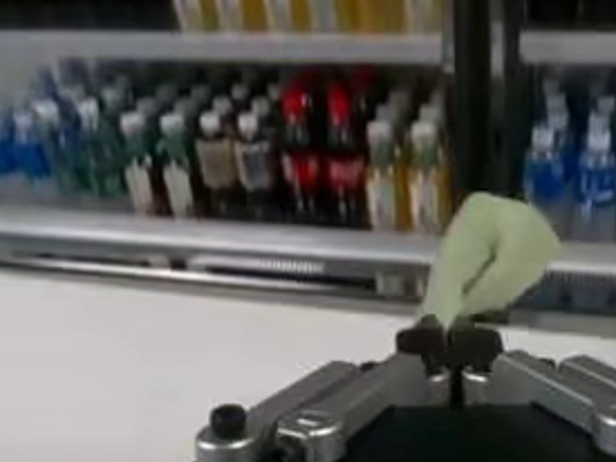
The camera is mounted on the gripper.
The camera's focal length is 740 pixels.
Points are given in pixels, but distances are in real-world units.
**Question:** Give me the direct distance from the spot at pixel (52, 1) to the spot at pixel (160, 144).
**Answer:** Around 28.2 centimeters

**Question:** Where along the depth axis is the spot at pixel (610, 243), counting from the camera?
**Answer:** Around 108.3 centimeters

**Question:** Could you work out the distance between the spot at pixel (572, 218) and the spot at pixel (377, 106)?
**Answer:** Around 36.5 centimeters

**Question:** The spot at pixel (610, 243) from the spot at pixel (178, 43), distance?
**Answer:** Around 72.5 centimeters

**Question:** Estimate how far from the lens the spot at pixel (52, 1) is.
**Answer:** Around 125.4 centimeters

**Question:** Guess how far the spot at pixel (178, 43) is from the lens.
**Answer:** Around 115.6 centimeters

